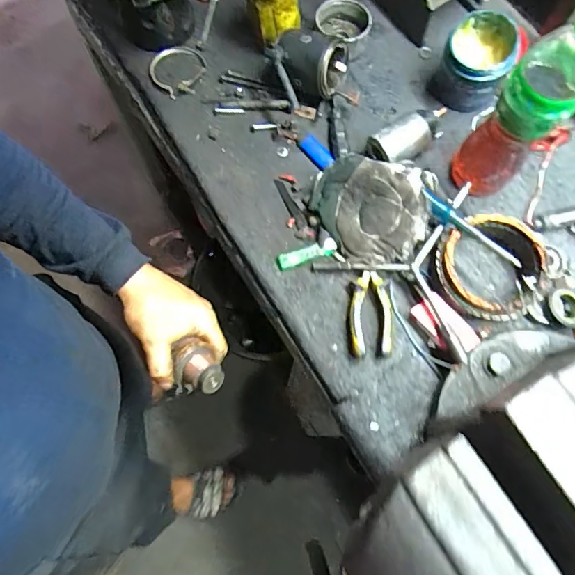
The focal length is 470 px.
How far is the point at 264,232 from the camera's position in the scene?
63.3 centimetres

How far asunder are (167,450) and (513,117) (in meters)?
1.089

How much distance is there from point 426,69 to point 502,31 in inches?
4.45

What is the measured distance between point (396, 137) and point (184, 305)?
35.4cm

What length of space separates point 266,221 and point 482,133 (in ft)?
0.971

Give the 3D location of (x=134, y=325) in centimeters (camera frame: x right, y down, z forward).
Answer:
(-15.1, 3.8, 46.3)

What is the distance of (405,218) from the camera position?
57.3cm

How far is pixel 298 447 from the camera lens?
3.901ft

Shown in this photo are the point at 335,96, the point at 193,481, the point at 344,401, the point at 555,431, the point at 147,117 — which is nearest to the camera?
the point at 555,431

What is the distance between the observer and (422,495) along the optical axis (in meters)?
0.303

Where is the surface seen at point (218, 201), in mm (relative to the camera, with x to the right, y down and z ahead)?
(-95, -118, 644)

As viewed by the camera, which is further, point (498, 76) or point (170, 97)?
point (170, 97)

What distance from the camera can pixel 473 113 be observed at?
650 millimetres

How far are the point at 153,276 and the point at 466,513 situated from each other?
0.350 m

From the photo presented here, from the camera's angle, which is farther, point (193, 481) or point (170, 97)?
point (193, 481)

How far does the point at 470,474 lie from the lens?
30.3cm

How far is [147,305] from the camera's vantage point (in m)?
0.468

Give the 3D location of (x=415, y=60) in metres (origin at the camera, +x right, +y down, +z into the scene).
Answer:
(0.187, -0.331, 0.682)

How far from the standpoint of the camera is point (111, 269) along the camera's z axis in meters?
0.458

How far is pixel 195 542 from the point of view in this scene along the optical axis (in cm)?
121.9

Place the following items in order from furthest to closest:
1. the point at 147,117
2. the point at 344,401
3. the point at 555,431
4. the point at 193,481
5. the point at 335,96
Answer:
the point at 193,481 → the point at 147,117 → the point at 335,96 → the point at 344,401 → the point at 555,431

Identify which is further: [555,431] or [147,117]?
[147,117]

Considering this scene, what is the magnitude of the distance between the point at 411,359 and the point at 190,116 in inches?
17.82
